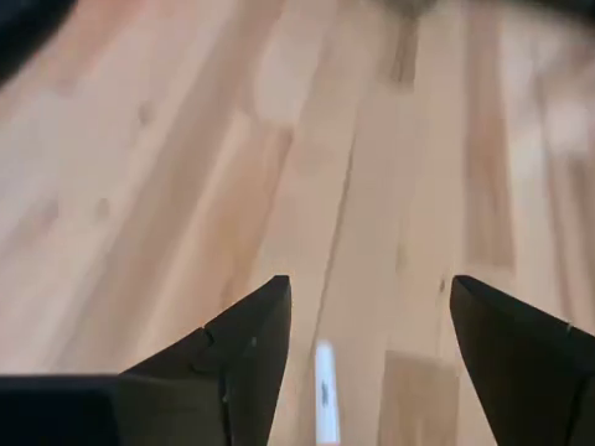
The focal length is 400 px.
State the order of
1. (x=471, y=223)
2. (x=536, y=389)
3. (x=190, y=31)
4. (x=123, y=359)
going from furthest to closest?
(x=190, y=31)
(x=471, y=223)
(x=123, y=359)
(x=536, y=389)

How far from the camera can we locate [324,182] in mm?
281

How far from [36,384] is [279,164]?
25.3 cm

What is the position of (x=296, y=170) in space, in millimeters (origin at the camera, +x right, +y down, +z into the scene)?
(0, -37, 283)

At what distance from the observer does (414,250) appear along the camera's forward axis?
0.265 meters

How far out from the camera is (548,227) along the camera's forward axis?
0.292 metres

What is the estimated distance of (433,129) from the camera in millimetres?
324

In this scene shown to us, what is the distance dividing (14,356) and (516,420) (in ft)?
0.730

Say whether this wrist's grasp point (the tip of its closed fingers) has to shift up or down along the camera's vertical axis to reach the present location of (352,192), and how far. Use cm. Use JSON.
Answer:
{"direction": "up", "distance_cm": 4.1}

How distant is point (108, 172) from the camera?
261 millimetres

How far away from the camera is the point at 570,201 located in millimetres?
309

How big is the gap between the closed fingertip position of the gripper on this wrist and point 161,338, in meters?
0.148

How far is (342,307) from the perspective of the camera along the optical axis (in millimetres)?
238

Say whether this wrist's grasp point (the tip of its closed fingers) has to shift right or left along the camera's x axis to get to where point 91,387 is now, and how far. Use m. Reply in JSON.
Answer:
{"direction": "left", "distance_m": 0.039}

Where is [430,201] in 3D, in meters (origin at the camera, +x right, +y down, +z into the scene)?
(0.098, -0.016, 0.287)

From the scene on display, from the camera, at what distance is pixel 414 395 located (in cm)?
21.9

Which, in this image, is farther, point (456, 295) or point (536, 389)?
point (456, 295)

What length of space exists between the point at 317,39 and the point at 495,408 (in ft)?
1.124

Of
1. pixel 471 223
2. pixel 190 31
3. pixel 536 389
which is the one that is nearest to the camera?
pixel 536 389

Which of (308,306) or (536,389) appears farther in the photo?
(308,306)

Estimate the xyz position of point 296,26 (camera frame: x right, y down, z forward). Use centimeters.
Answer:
(0.0, -17.5, 35.9)

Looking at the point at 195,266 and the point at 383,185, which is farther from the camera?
the point at 383,185

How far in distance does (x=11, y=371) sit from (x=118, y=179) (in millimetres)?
116

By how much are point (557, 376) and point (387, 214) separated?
21.9cm

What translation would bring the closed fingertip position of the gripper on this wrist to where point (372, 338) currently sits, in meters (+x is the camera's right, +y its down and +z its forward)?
(0.023, 0.048, 0.124)

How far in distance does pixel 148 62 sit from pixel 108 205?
0.124 m

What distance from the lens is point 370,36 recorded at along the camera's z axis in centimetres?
37.0
